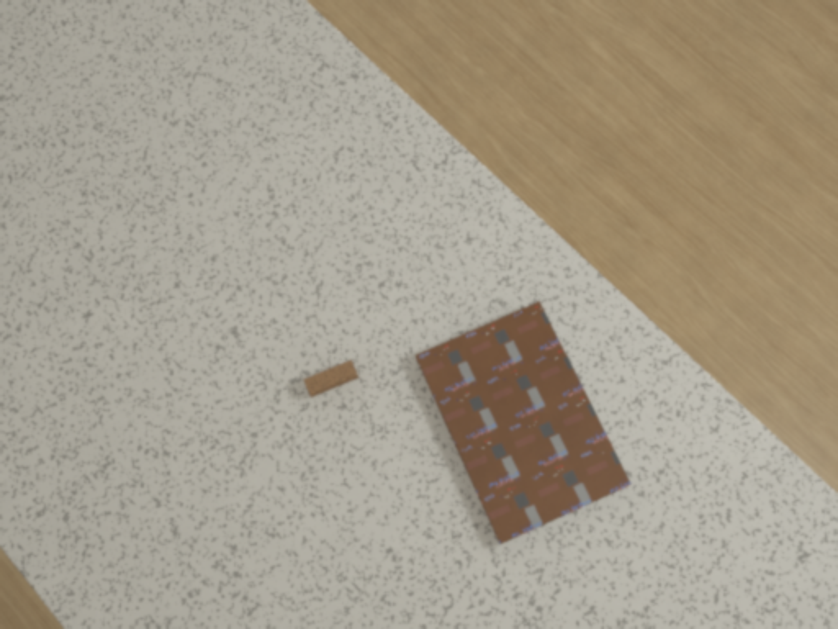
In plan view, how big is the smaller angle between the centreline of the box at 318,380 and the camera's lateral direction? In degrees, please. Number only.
23
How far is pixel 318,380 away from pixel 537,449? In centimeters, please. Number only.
25
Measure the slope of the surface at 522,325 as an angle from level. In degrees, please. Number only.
0
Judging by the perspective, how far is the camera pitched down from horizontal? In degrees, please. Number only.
73
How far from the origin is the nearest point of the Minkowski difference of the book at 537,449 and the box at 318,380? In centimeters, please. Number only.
7
